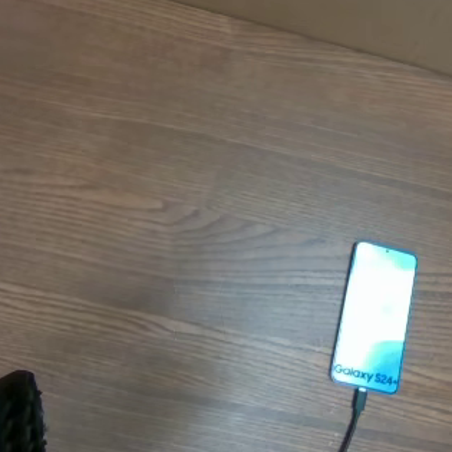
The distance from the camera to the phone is 0.504 m.
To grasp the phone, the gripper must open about 0.075 m.
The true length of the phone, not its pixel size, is 0.157 m.
